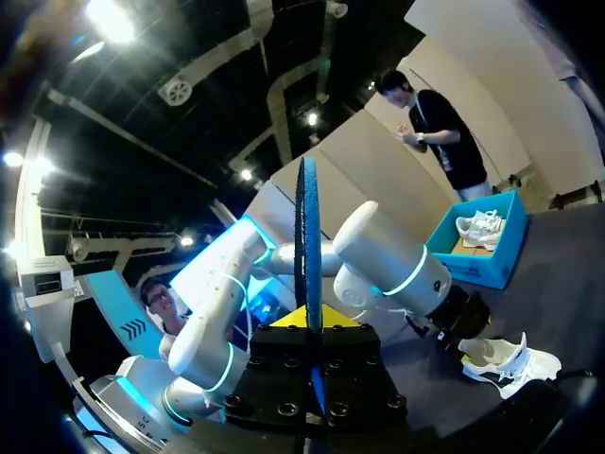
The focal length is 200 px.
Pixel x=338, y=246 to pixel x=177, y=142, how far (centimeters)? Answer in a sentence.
Pixel x=177, y=142 lies at a distance from pixel x=338, y=246 of about 481.0 centimeters.
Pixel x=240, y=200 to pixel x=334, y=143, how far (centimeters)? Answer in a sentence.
Pixel x=334, y=143 lies at a distance from pixel x=240, y=200 of about 493.2 centimeters.
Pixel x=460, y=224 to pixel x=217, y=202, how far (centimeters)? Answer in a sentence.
Pixel x=217, y=202 lies at a distance from pixel x=460, y=224 of about 642.4 centimeters.
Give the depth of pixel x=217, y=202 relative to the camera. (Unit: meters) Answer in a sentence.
Pixel x=217, y=202 sits 5.793 meters from the camera.
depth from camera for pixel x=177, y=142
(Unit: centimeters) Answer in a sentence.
From where the picture was taken, pixel x=177, y=142 is about 330.5 centimeters away.
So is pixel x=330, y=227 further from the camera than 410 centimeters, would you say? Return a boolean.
false
